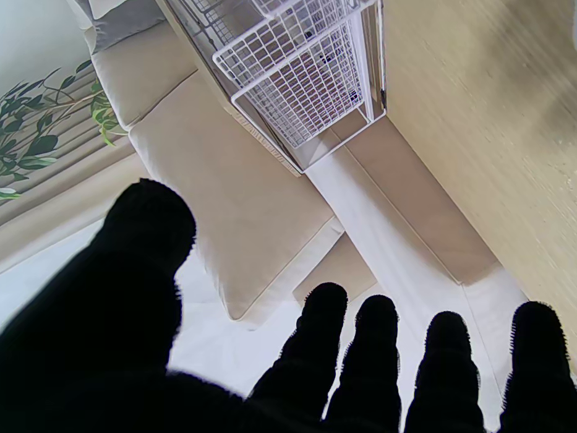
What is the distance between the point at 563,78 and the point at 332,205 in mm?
404

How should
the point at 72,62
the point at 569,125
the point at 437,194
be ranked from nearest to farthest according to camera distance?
1. the point at 569,125
2. the point at 437,194
3. the point at 72,62

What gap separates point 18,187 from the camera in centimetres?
66.3

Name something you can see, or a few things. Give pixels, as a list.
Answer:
- white wire drawer (303, 81)

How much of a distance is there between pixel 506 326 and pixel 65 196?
0.760 metres

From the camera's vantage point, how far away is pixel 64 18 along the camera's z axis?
0.736 m

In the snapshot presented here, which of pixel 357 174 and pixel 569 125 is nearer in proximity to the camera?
pixel 569 125

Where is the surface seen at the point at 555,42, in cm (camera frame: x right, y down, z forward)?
(12.7, -8.3, 14.5)

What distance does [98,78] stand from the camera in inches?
27.10

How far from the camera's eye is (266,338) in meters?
0.547

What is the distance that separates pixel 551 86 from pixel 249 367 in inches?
20.85

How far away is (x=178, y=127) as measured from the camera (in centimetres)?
62.3

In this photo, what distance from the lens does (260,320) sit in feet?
1.726

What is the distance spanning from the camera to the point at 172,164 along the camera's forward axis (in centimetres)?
60.7

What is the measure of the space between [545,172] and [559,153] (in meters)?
0.026

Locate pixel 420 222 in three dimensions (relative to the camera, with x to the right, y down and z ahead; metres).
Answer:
(0.212, 0.010, 0.520)

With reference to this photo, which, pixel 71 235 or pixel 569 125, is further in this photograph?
pixel 71 235

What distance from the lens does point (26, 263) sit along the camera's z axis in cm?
64.8
